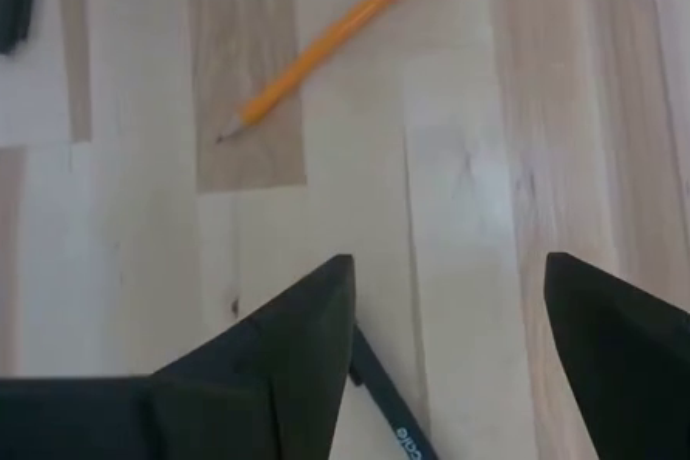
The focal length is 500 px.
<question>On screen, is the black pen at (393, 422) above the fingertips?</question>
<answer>no</answer>
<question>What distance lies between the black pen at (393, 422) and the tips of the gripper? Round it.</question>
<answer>12 centimetres</answer>
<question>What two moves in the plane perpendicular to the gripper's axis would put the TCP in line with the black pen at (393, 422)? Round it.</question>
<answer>left 1 centimetre; down 10 centimetres</answer>
